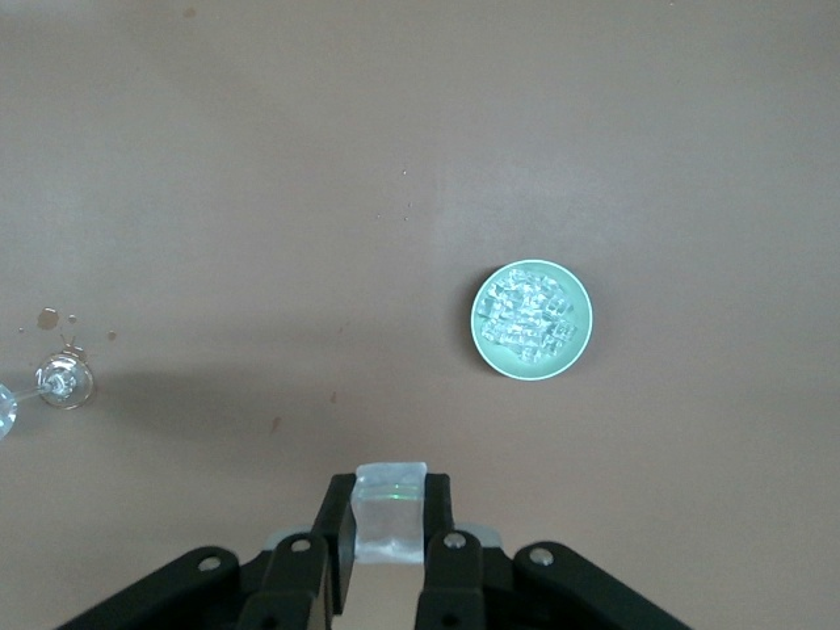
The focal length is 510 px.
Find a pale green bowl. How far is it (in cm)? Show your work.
Location: (500, 357)
Endpoints: (471, 320), (592, 320)
Apparent size = 592 - 471 = 121 px
Real size: about 13.4 cm
Distance = focal length * real size / apparent size = 510 * 13.4 / 121 = 56.5 cm
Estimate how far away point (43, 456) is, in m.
0.638
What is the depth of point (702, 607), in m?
0.653
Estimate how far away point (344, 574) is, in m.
0.133
